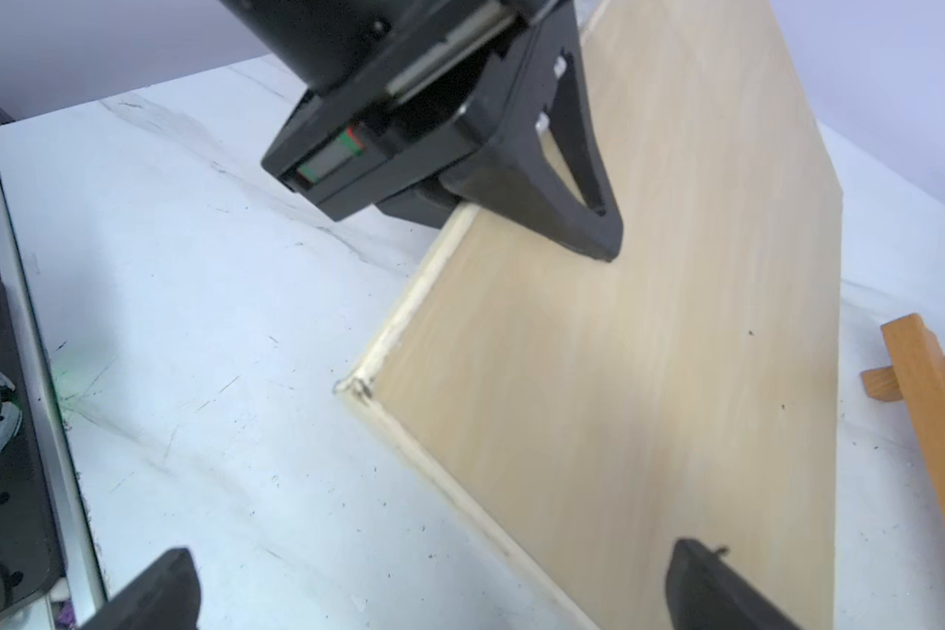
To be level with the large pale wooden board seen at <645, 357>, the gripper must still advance 0.08 m.
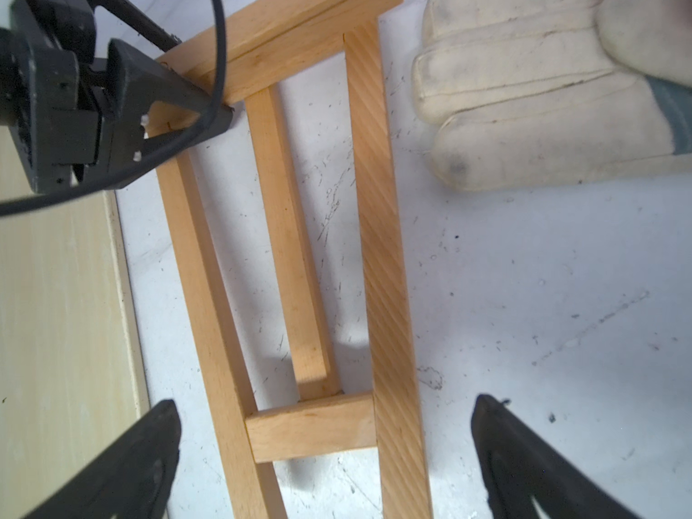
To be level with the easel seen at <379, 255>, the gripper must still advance 0.06 m.
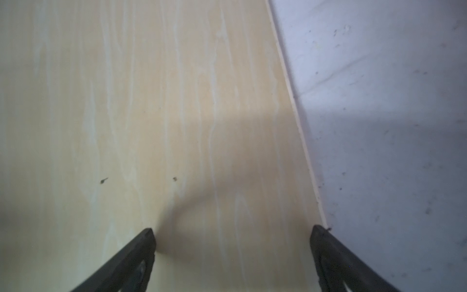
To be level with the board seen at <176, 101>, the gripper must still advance 0.05 m.
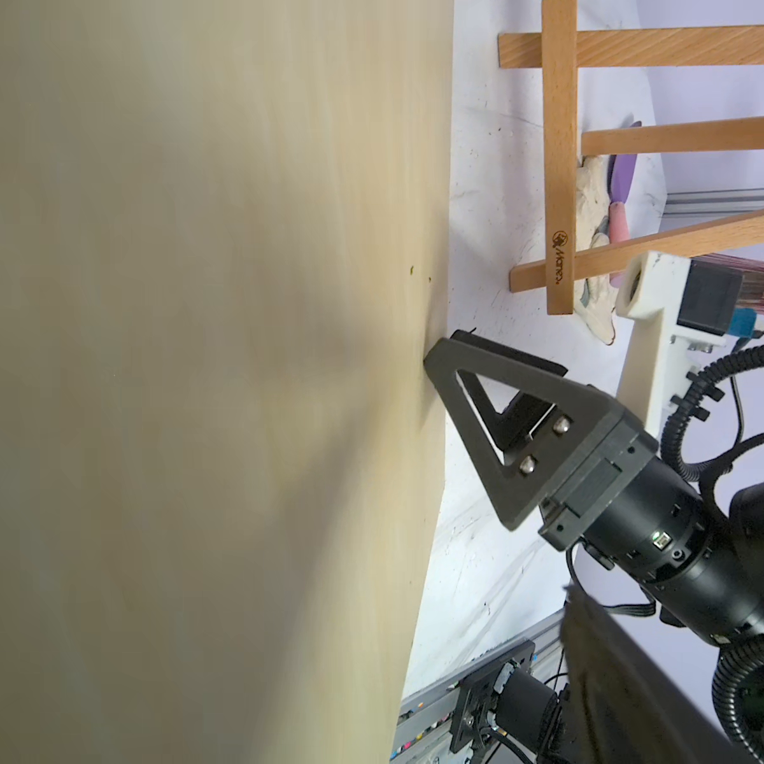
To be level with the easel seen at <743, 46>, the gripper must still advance 0.26 m.
